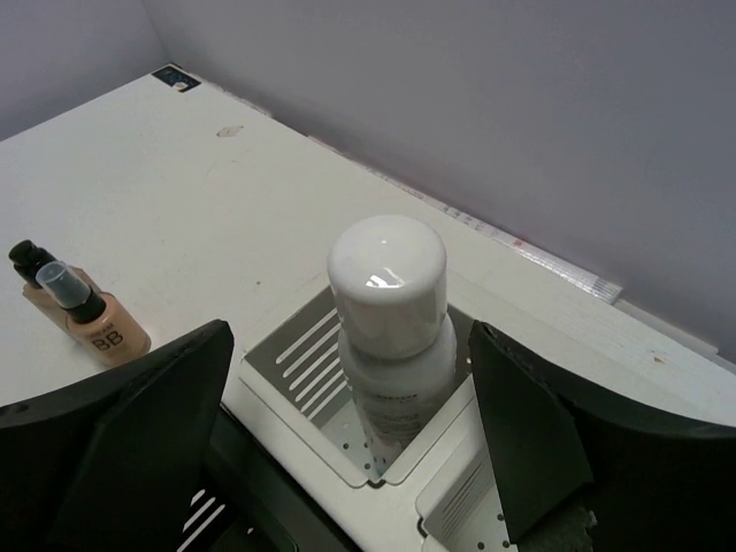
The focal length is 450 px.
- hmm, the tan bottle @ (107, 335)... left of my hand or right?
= left
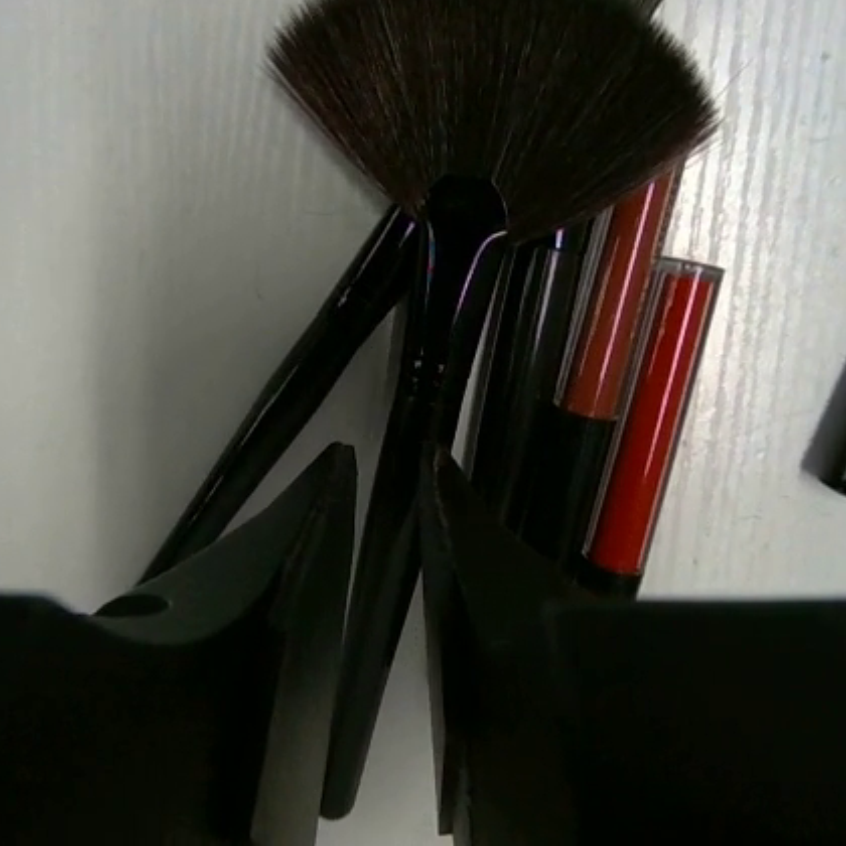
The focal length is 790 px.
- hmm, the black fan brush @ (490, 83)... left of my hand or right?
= right
